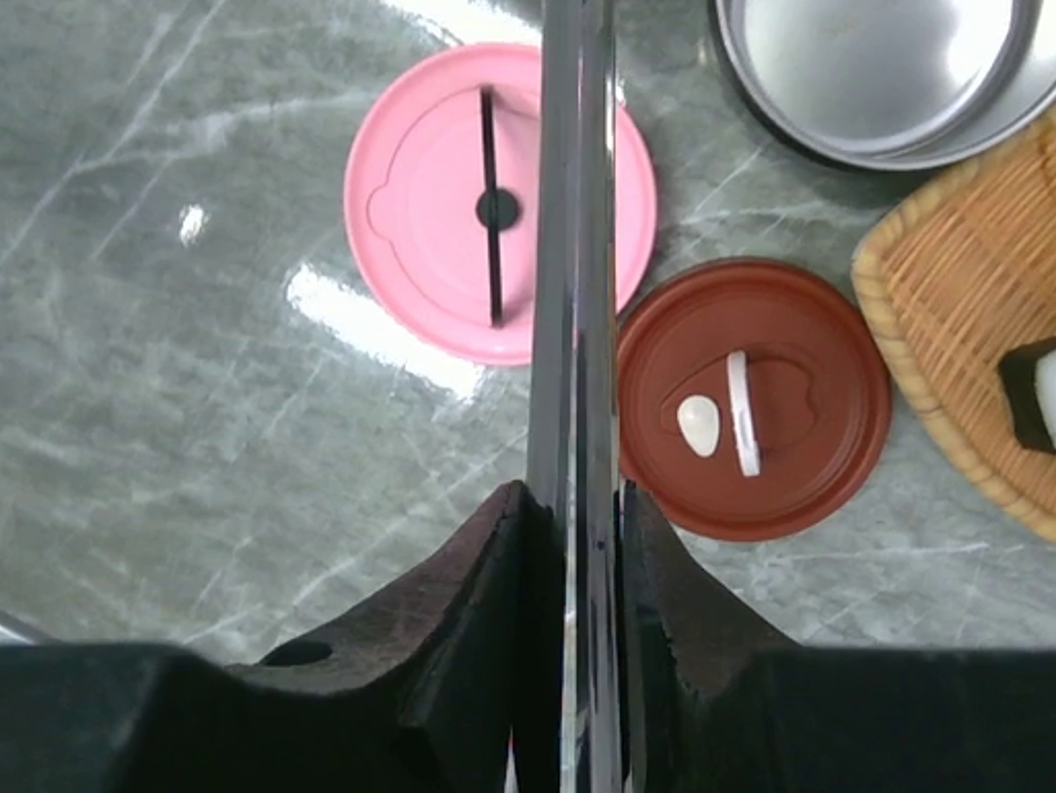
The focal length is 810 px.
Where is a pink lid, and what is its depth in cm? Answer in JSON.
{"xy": [423, 141], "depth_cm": 31.0}
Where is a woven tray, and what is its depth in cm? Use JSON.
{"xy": [937, 326], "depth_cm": 30.1}
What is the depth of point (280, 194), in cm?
33.5
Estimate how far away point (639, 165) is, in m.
0.301
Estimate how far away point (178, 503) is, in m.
0.373
